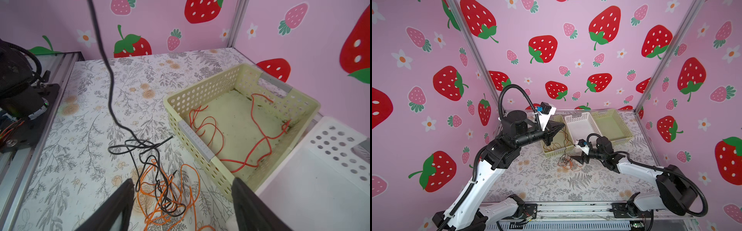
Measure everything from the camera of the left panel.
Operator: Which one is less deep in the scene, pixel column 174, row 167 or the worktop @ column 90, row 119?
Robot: pixel column 174, row 167
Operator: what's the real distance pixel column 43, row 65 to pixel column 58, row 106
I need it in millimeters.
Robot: 235 mm
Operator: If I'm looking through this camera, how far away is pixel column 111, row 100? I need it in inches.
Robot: 14.0 in
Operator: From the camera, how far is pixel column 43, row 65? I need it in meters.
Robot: 0.450 m
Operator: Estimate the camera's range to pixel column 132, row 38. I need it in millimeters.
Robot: 559 mm
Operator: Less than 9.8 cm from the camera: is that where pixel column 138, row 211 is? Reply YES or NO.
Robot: NO
